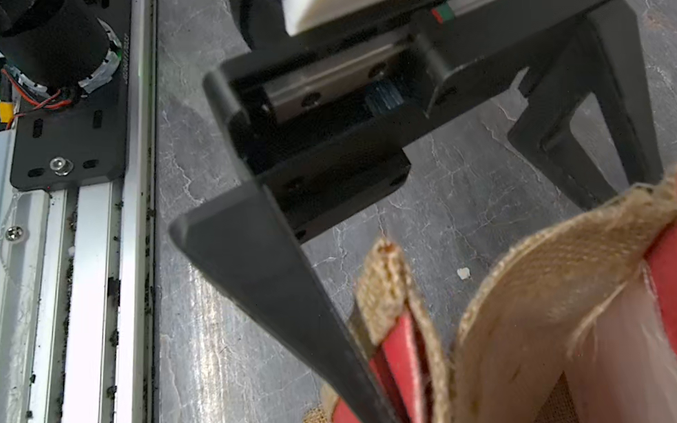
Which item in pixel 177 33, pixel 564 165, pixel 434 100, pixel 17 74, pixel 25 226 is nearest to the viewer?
pixel 434 100

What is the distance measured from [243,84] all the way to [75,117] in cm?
33.3

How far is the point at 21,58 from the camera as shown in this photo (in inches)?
14.47

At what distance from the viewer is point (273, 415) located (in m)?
0.305

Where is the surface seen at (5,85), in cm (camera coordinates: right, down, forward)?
(-24.4, -8.9, 41.0)

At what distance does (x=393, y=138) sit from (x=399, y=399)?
0.245 feet

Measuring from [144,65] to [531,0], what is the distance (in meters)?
0.366

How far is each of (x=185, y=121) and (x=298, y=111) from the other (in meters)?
0.302

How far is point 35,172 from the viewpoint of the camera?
0.380 metres

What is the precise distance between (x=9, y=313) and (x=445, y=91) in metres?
0.337

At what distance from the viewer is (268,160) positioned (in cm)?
12.1

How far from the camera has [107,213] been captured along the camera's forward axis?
0.372 m

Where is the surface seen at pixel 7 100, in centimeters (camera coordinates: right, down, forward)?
(-24.2, -7.8, 40.9)

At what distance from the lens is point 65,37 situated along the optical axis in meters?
0.370

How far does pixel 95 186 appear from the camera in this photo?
38.2 cm

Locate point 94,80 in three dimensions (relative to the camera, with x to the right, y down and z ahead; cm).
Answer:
(-17.8, -9.3, 39.9)

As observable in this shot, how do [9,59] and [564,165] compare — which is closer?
[564,165]

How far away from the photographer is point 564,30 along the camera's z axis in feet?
0.426

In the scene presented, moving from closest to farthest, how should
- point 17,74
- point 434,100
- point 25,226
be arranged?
point 434,100, point 25,226, point 17,74

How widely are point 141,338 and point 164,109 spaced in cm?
16.9

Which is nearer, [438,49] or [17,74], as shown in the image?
[438,49]

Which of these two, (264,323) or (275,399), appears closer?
(264,323)

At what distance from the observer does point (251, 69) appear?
0.112 m
